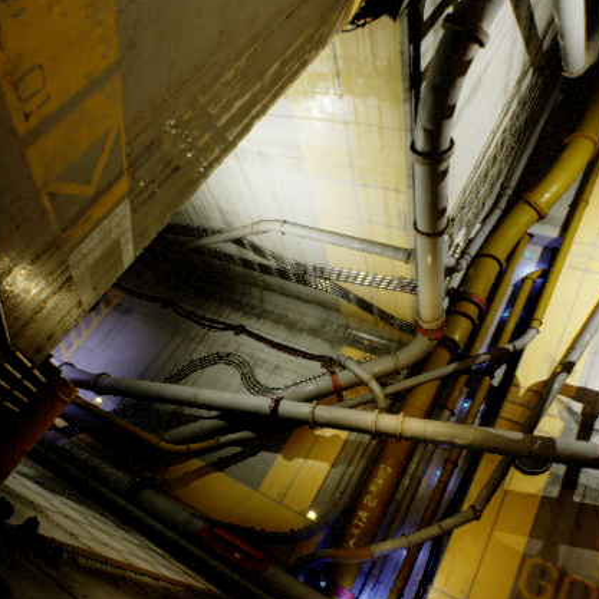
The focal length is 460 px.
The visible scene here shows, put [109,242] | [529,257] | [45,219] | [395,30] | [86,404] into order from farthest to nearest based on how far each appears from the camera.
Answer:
[529,257] → [86,404] → [395,30] → [109,242] → [45,219]

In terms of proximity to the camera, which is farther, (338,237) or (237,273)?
(237,273)

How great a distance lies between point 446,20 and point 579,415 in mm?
8270

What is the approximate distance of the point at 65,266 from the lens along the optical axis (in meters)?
2.63

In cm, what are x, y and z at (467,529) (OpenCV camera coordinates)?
(346, 473, 883)

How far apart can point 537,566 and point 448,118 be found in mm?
8116

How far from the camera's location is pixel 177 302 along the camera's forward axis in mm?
15144

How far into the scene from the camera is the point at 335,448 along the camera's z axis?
34.9 ft

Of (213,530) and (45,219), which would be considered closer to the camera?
(45,219)

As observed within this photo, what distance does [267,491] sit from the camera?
33.8ft

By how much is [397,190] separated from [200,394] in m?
6.46

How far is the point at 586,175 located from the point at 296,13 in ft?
46.4

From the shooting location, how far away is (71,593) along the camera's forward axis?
2.67m

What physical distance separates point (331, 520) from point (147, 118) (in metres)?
8.99

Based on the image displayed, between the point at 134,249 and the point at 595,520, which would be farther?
the point at 595,520

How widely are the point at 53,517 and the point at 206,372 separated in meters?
8.23

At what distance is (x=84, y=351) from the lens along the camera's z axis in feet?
48.2

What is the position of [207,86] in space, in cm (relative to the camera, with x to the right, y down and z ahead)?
(-55, -125, 298)

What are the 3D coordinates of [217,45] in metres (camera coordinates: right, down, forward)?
(-0.45, -1.38, 2.78)

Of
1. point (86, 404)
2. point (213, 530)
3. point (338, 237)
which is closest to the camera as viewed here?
point (213, 530)

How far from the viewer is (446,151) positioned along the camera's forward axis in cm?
704

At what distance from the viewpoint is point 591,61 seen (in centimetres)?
1313

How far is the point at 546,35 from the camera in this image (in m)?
13.1
